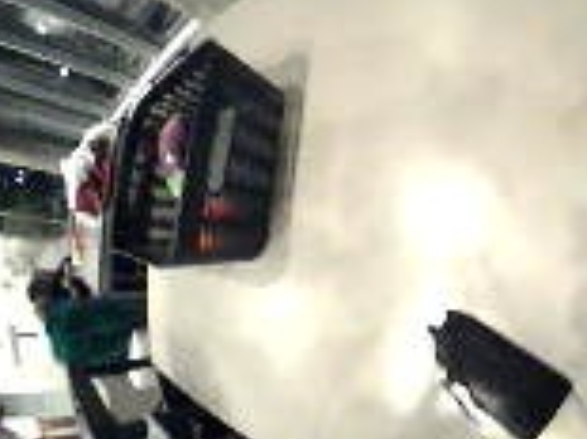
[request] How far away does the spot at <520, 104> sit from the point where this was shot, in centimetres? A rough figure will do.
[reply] 19
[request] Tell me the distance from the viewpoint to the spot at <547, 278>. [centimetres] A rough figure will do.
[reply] 16
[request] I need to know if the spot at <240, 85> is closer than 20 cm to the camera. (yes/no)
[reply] no
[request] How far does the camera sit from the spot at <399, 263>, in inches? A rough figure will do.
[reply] 10
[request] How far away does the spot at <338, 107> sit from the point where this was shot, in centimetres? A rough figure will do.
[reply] 35
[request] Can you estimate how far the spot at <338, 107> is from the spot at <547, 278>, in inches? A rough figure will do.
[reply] 12
